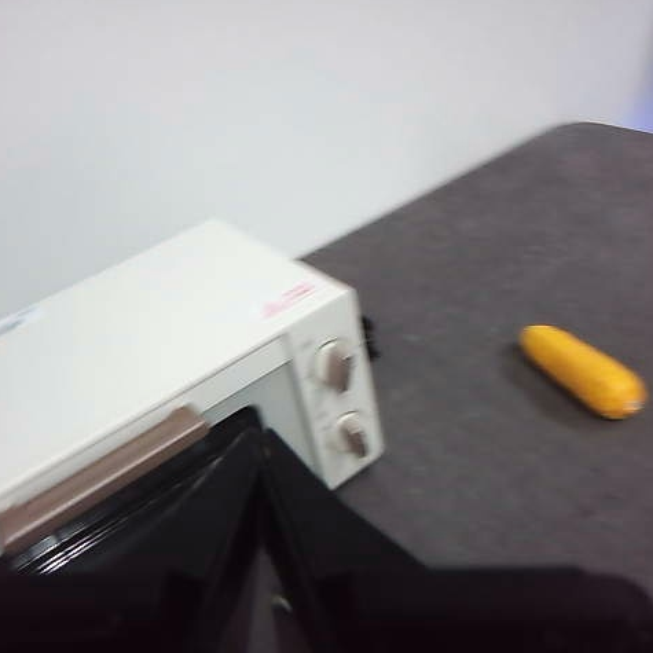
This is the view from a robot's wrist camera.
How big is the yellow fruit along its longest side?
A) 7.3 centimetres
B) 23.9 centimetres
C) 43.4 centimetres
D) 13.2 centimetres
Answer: D
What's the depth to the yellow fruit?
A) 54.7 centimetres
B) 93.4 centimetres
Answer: A
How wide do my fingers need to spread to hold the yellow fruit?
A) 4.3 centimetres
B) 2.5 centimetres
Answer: A
